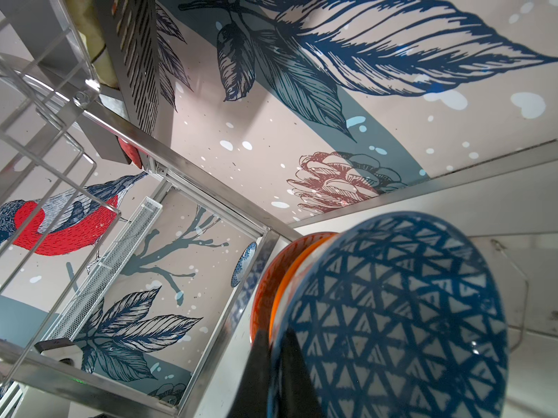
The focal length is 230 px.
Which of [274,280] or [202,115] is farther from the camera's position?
[202,115]

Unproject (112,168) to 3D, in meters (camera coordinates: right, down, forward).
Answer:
(-0.528, -0.121, 0.736)

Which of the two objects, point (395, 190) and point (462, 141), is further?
point (395, 190)

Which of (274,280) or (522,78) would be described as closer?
(274,280)

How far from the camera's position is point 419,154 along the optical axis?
0.30 metres

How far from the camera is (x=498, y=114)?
225mm

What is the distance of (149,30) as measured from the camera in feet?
0.80

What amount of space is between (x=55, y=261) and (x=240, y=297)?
2.423 ft

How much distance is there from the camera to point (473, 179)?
0.25 m

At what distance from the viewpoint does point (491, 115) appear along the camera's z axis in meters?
0.23

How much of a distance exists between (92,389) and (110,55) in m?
0.22

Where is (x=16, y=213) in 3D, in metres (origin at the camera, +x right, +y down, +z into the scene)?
(-0.715, 0.010, 0.628)

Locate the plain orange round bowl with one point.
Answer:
(263, 289)

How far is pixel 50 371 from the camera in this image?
0.15 m

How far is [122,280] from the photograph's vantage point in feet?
2.29

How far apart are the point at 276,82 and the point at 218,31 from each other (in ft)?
0.31

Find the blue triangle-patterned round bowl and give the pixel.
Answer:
(394, 326)

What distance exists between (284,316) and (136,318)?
0.80 meters

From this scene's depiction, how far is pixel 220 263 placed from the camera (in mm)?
823
